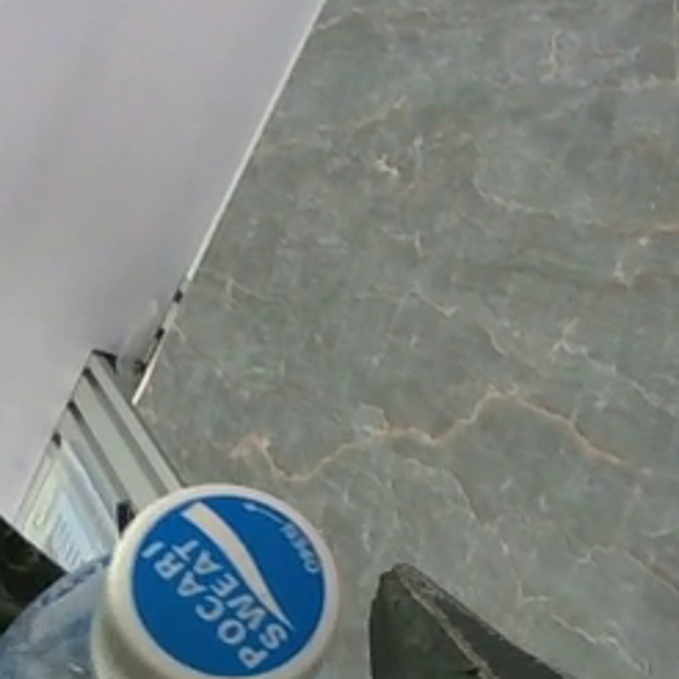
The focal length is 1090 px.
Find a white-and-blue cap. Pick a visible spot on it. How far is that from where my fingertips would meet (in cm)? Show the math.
Where the fingertips would meet: pixel (181, 587), depth ≈ 14.9 cm
White-and-blue cap: pixel (216, 619), depth ≈ 13.3 cm
Ahead = object depth - fingertip depth = 13.3 - 14.9 = -1.6 cm
Right of the fingertips ≈ 0.5 cm
Down from the fingertips ≈ 0.2 cm
Distance = √(ahead² + right² + down²) = √((-1.6)² + 0.5² + 0.2²) = 1.7 cm
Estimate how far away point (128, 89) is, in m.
0.708
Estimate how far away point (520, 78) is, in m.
0.500
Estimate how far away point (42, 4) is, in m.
0.658
